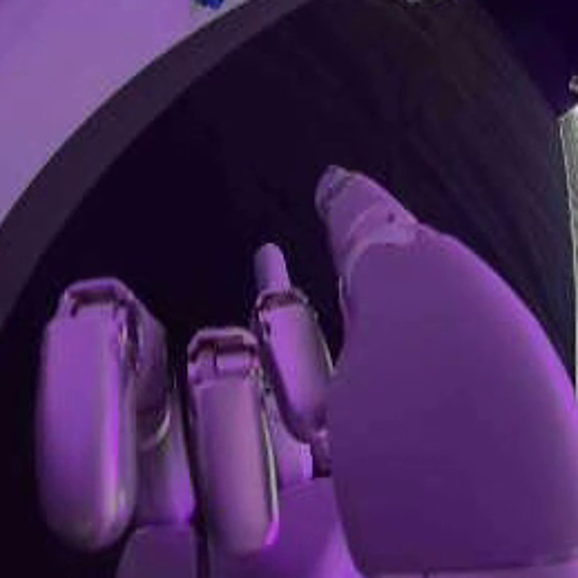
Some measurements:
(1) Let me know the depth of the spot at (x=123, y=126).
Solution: Roughly 256 mm.
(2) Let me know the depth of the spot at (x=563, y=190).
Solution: Roughly 1554 mm.
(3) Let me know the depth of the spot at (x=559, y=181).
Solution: Roughly 1540 mm.
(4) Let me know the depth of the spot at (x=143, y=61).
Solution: Roughly 215 mm.
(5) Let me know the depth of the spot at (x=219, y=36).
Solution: Roughly 308 mm.
